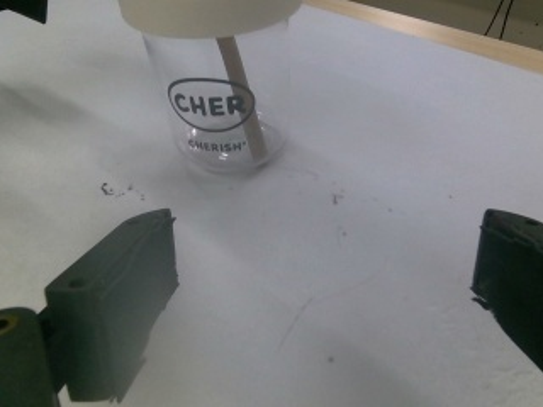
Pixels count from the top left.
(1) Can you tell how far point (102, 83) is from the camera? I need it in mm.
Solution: 302 mm
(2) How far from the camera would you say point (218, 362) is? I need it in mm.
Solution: 144 mm
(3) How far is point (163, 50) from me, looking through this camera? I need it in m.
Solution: 0.165 m
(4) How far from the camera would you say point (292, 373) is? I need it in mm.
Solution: 139 mm
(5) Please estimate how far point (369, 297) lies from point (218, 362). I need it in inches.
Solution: 2.7 in
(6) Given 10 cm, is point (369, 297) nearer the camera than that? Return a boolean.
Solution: False
